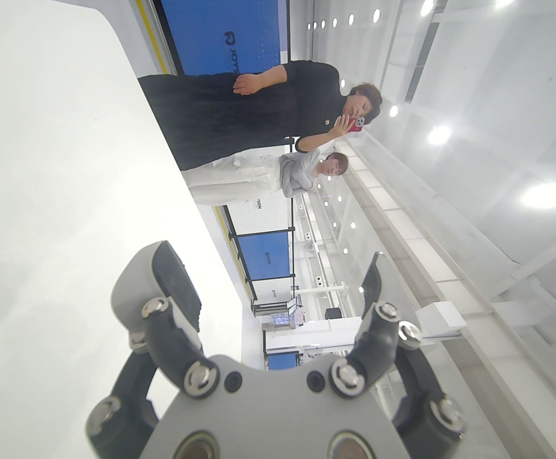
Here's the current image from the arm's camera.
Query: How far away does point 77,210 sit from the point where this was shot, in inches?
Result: 8.7 in
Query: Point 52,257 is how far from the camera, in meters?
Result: 0.188 m
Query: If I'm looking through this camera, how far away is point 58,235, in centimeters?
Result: 19.6 cm
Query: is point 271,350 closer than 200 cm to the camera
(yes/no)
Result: no
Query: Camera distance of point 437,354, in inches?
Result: 106.7 in
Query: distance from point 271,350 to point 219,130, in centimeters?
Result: 388.3 cm
